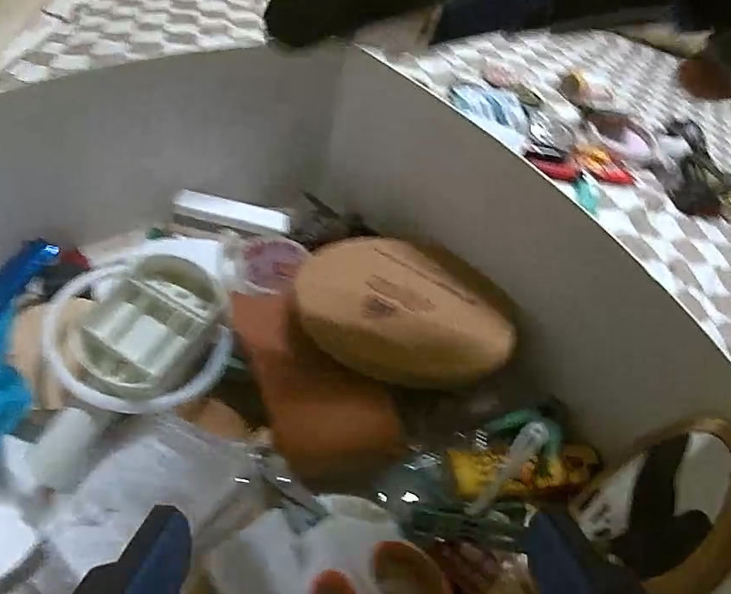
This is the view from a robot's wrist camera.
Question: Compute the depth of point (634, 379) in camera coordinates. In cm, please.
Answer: 19.8 centimeters

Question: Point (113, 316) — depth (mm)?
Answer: 203 millimeters

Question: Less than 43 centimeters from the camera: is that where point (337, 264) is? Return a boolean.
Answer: True

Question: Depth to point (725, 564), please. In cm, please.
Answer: 10.8 centimeters

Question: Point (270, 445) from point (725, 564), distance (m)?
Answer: 0.156 meters

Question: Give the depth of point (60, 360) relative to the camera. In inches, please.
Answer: 7.2 inches

